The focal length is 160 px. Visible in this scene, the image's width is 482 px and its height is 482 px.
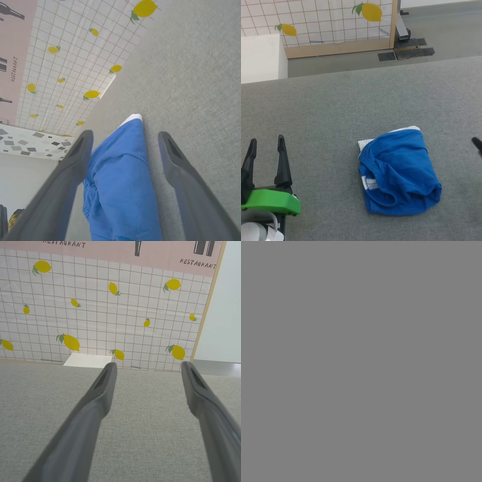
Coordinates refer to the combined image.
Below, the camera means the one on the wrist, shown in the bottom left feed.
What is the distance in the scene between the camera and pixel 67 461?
5.9 cm

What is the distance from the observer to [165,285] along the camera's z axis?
2.409ft

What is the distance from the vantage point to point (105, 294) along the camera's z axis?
77.2 centimetres

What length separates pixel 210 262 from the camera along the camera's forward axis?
2.212 ft

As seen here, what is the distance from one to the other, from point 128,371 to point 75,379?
0.128 metres

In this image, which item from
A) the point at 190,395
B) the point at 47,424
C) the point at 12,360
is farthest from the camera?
the point at 12,360

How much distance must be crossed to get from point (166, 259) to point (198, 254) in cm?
14.5

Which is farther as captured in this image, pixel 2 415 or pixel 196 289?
pixel 196 289

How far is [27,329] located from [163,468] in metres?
0.910

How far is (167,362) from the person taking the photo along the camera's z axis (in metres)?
0.935

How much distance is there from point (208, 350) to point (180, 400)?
898mm

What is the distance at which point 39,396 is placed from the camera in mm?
310

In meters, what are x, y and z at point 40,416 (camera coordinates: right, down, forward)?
(-0.122, 0.084, 0.270)

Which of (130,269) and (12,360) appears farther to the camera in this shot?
(12,360)

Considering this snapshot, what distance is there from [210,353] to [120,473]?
42.83 inches

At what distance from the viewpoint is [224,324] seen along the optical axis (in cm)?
95.9

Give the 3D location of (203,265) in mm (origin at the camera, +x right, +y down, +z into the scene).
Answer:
(376, -441, 681)

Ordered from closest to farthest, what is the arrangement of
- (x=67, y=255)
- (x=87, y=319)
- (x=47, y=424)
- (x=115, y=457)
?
(x=115, y=457) → (x=47, y=424) → (x=67, y=255) → (x=87, y=319)

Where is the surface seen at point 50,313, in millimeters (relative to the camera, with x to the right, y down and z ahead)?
(-339, -235, 833)

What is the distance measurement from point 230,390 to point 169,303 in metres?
0.551

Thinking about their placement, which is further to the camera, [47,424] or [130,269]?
[130,269]

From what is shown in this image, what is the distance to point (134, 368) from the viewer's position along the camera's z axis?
3.170 ft

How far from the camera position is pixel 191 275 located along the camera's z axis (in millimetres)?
707
